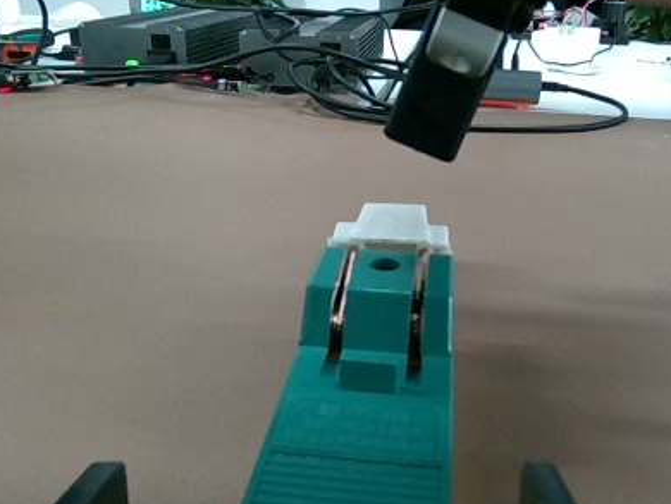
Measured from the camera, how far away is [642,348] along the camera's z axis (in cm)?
24.1

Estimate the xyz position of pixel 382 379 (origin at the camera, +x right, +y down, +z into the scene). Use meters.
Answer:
(0.012, 0.032, 0.167)

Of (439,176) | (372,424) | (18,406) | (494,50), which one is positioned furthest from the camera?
(439,176)

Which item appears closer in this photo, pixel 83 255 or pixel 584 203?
pixel 83 255

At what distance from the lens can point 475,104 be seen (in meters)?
0.199

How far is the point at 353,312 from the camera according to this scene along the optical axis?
0.183 metres

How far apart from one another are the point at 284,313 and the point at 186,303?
41 millimetres

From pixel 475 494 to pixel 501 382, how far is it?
5.4 cm

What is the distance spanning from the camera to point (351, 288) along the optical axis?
0.602 feet

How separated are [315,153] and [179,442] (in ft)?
0.981

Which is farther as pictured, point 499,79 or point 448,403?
point 499,79

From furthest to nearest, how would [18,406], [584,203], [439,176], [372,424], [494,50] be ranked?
[439,176]
[584,203]
[18,406]
[494,50]
[372,424]

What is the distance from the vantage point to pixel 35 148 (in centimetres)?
47.9

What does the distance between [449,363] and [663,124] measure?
46.8 cm

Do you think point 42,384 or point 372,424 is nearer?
point 372,424

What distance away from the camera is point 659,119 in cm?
56.8

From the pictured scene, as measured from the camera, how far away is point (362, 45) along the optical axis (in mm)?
691

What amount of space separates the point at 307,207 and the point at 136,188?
0.107 metres

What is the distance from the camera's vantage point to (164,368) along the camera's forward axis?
0.764 feet

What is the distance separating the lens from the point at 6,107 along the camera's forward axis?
59.4 cm

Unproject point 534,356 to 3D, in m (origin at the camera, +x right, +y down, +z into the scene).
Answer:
(0.072, 0.038, 0.237)

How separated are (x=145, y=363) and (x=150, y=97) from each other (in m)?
0.451

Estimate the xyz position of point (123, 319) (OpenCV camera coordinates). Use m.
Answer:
(-0.082, 0.026, 0.264)
